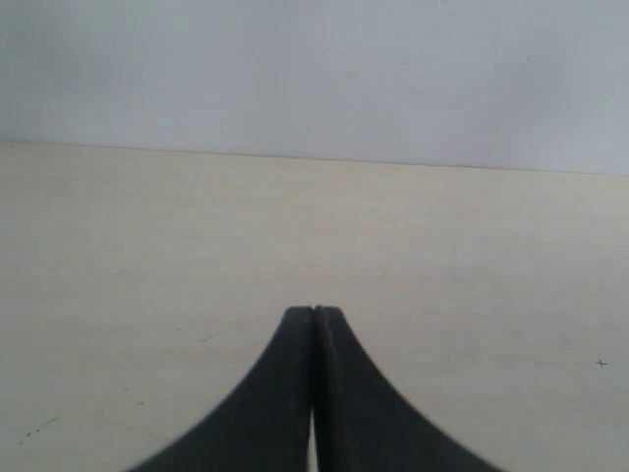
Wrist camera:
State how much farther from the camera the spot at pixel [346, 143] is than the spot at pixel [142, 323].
About 32.1cm

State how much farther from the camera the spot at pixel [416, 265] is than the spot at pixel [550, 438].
About 16.1cm

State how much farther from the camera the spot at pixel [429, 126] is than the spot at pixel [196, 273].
About 25.6cm

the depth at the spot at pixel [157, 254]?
About 46.7cm

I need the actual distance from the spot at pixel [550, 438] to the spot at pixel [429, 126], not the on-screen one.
About 46.4cm

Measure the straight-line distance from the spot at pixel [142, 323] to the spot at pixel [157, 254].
About 9.5cm

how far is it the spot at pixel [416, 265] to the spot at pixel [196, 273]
About 21.9cm

